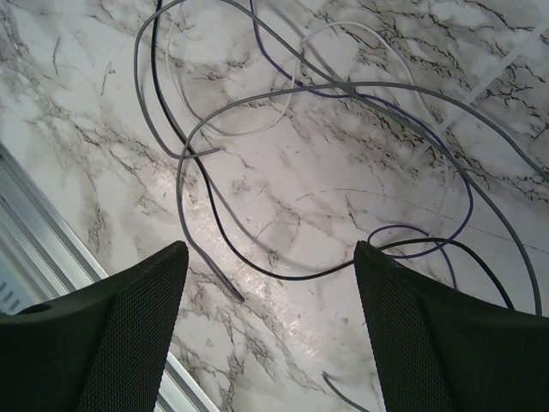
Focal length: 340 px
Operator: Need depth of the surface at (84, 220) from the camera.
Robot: 30.2 cm
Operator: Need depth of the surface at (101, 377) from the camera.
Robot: 7.6 cm
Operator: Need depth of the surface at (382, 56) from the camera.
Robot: 23.2 cm
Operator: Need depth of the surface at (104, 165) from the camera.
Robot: 29.2 cm
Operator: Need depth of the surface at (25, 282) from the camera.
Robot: 32.7 cm
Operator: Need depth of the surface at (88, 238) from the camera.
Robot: 30.3 cm
